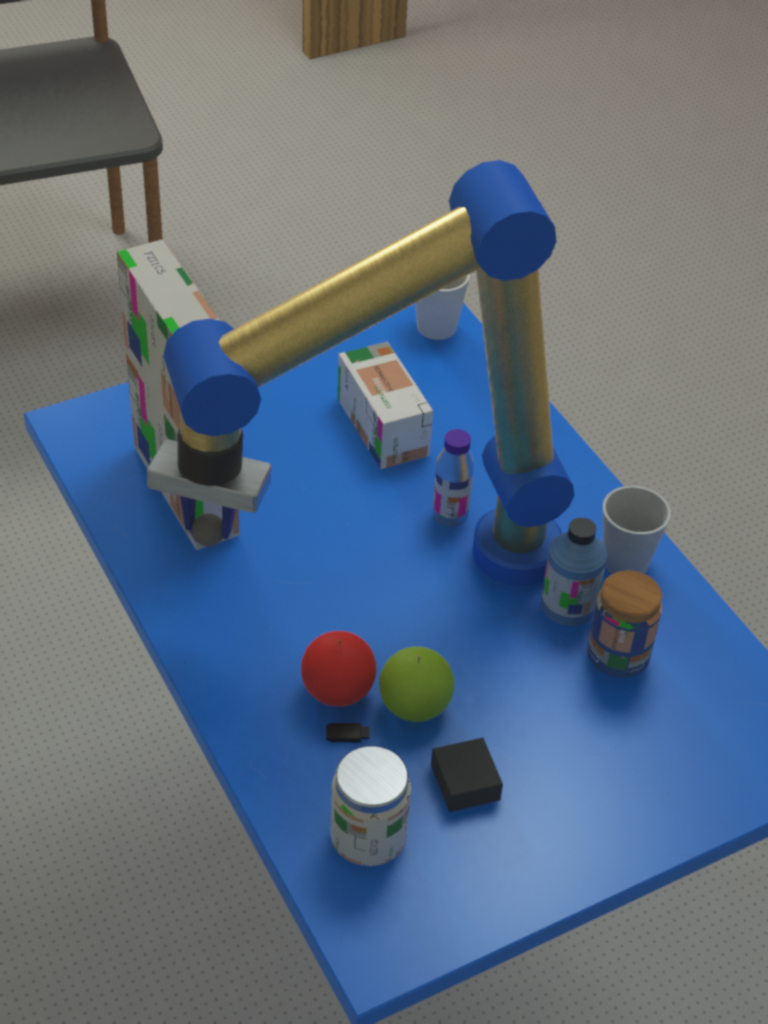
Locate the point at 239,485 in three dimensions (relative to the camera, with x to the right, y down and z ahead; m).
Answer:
(-0.146, -0.027, 1.673)

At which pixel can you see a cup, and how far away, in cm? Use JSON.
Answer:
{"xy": [633, 527], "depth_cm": 192.6}

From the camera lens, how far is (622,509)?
6.265 feet

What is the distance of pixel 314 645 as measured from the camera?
5.696 ft

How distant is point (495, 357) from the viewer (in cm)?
167.1

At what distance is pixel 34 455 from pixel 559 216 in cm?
132.3

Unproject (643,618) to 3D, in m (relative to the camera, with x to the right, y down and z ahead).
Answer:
(0.273, 0.112, 1.735)

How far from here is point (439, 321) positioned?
2171mm

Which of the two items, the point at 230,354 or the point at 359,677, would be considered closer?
the point at 230,354

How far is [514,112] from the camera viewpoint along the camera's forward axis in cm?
397.0

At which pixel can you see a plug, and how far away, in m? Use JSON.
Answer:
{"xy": [346, 732], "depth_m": 1.730}

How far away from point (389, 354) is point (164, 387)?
0.351 meters

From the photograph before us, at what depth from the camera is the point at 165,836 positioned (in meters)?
2.511

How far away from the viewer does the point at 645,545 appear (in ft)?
6.102

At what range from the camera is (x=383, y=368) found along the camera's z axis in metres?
2.036

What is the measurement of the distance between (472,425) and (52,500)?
1.164m

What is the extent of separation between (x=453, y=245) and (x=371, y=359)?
20.10 inches

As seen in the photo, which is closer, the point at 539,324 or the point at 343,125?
the point at 539,324
